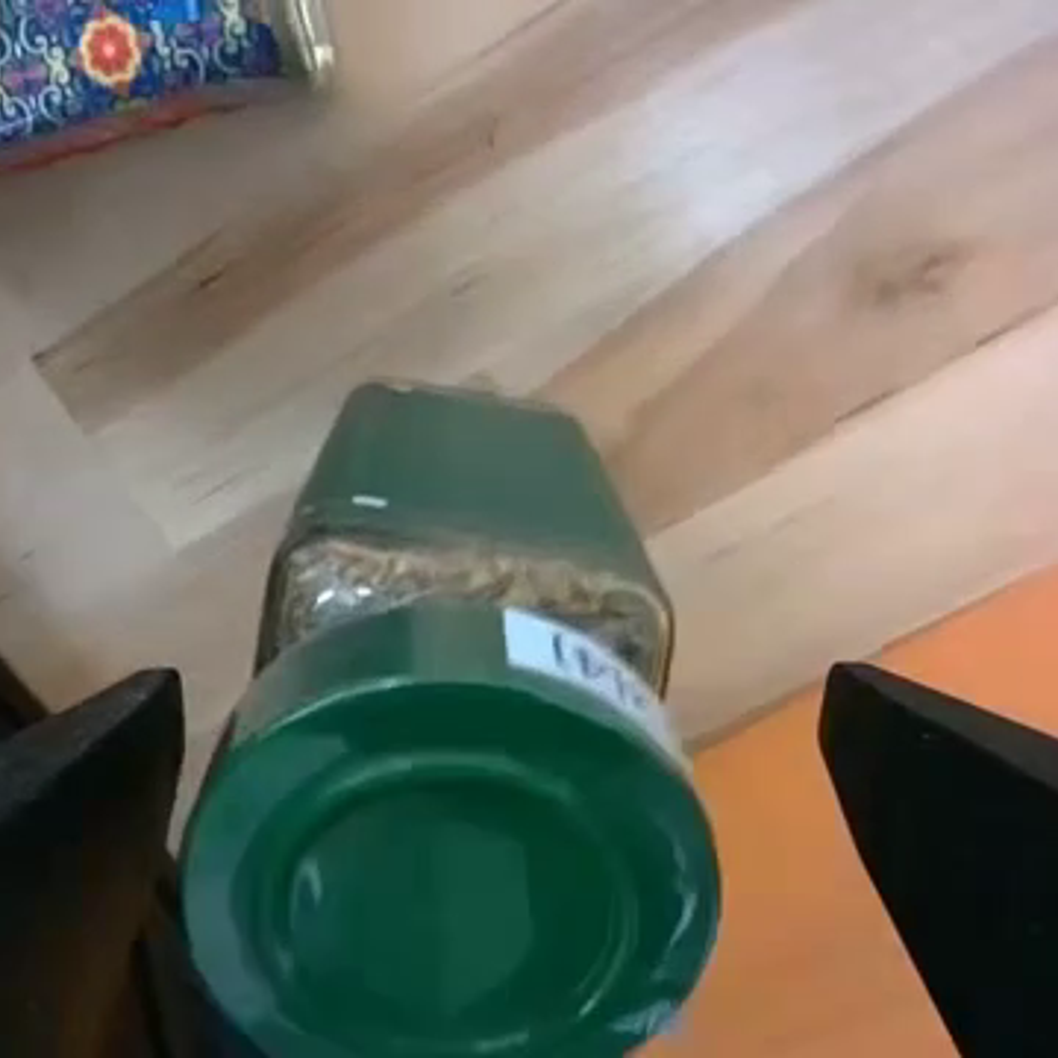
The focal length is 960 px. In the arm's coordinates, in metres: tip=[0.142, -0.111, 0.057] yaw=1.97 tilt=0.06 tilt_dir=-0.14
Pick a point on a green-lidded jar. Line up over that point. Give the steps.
Green-lidded jar: at (454, 862)
Where the gripper would land: (507, 703)
Error right in the picture ≈ -0.006 m
Error up in the picture ≈ 0.009 m (measured in the arm's xy plane; from this camera angle, the point appears below the landing spot)
Picture right, in the arm's axes = (cos(yaw), sin(yaw)) = (cos(1.97), sin(1.97)) = (-0.389, 0.921)
Picture up, in the arm's axes = (-sin(yaw), cos(yaw)) = (-0.921, -0.389)
Move = error right × picture right + error up × picture up = -0.006 × (-0.389, 0.921) + 0.009 × (-0.921, -0.389) = (-0.006, -0.009) m
Target = tip + move = (0.142, -0.111) + (-0.006, -0.009) = (0.136, -0.120) m
Distance to move = √((-0.006)² + (-0.009)²) = 0.011 m
Lined up before moving (within 0.02 m)? 0.011 < 0.02, so yes
